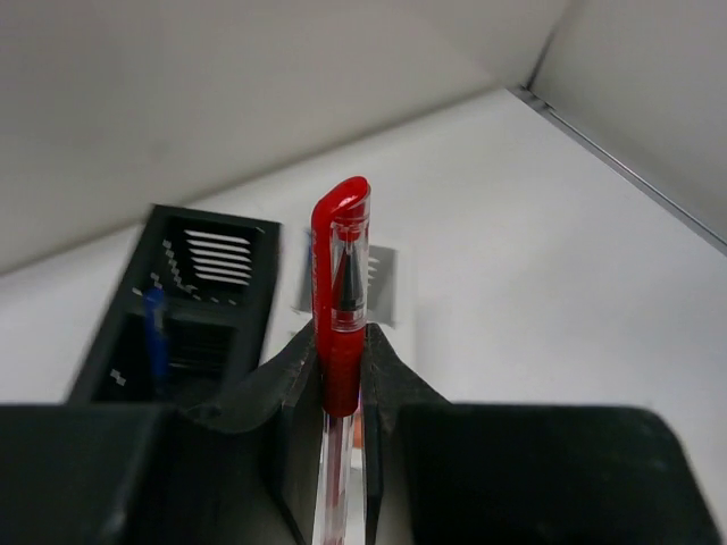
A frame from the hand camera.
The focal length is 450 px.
Quick one: depth of point 335,81?
a: 4.4 inches b: 9.6 inches c: 21.0 inches d: 2.0 inches
c
As seen in the photo, which lies farther from the camera: the black box @ 192,284 or the red pen @ 341,294?
a: the black box b: the red pen
a
Give an estimate of the distance between the red pen @ 341,294 and point 506,466.
a: 1.6 inches b: 2.8 inches
b
